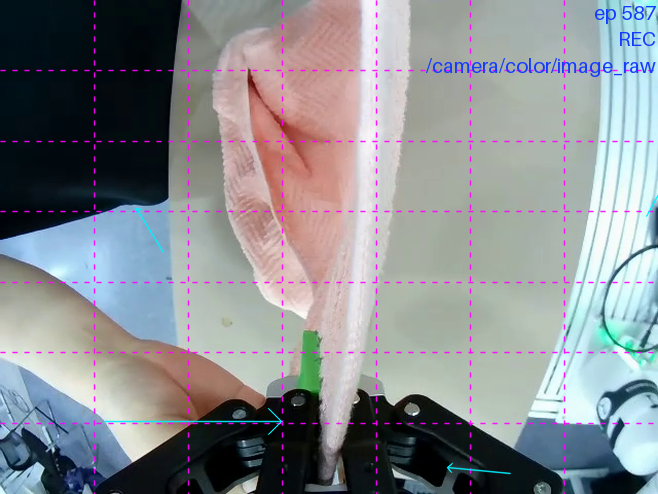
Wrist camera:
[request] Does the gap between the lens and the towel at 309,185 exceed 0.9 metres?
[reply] no
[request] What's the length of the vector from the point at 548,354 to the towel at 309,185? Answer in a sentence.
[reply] My estimate is 0.410 metres.
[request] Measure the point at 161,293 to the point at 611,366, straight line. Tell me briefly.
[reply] Around 1.784 metres.
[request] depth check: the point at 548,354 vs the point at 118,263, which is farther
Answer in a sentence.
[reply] The point at 118,263 is more distant.
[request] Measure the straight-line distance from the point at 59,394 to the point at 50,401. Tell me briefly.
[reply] Best guess: 0.262 metres.
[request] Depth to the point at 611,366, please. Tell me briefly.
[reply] Maybe 0.509 metres.
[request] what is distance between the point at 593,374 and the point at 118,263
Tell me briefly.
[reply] Around 1.977 metres.
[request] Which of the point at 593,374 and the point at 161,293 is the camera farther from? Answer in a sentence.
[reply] It's the point at 161,293.
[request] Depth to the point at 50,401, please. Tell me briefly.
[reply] Maybe 2.299 metres.
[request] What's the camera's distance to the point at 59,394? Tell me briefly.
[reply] About 2.220 metres from the camera.
